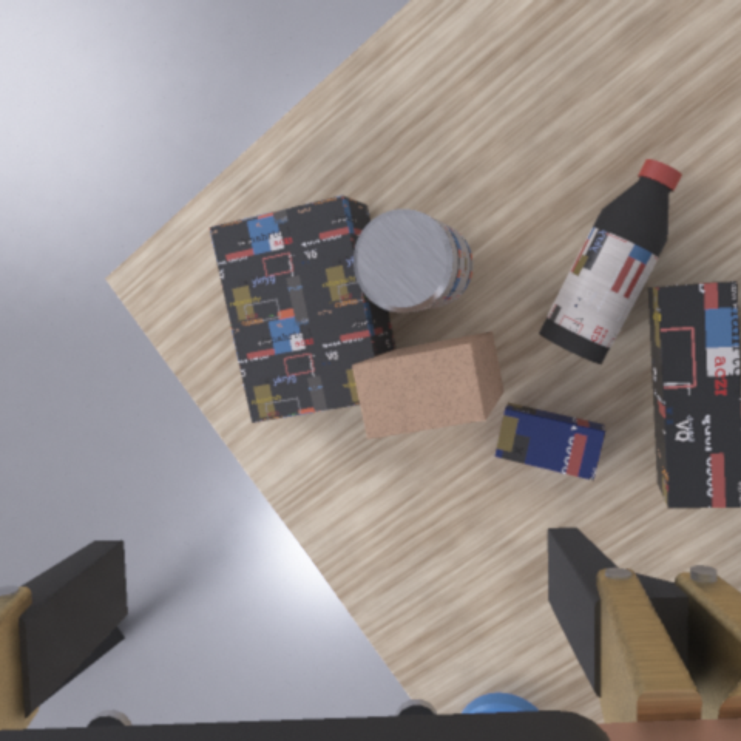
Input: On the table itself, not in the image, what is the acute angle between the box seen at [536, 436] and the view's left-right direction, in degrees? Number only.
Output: 11
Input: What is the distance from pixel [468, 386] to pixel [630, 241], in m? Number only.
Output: 0.168
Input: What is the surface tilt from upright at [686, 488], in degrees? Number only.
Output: 90
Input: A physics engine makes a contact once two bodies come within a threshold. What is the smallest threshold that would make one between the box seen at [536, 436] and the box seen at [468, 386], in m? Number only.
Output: 0.010
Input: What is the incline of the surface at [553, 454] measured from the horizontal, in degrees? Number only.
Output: 0
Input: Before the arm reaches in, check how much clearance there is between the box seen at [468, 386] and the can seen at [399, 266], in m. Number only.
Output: 0.029
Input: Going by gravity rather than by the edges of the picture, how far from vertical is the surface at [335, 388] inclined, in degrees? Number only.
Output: 90
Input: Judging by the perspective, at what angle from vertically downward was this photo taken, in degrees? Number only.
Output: 18
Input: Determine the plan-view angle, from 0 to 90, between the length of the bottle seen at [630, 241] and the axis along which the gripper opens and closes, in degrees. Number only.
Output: 63
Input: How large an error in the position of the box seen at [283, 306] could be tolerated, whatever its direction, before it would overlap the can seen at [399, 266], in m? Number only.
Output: 0.008
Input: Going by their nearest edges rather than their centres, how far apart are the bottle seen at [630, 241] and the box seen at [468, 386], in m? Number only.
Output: 0.040
